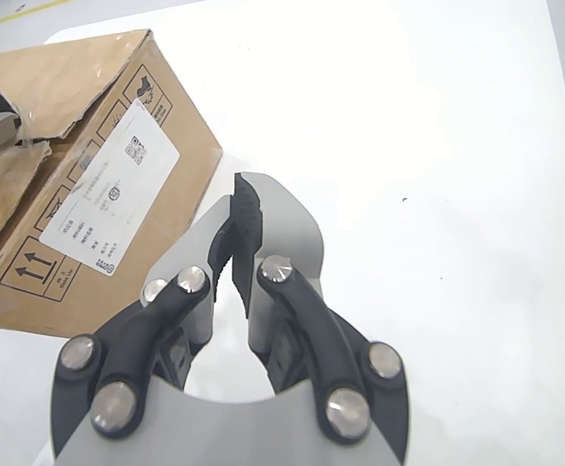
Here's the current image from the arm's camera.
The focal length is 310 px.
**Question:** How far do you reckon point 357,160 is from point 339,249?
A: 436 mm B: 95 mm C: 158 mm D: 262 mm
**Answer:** B

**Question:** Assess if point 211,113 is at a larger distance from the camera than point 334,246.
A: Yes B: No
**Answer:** A

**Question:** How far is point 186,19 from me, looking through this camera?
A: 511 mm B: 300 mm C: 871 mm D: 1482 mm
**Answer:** A

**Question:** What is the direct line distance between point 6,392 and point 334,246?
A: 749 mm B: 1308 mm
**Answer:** B

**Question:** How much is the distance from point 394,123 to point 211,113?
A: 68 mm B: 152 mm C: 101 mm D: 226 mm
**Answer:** D

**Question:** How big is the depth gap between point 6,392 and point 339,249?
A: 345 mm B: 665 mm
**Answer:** B

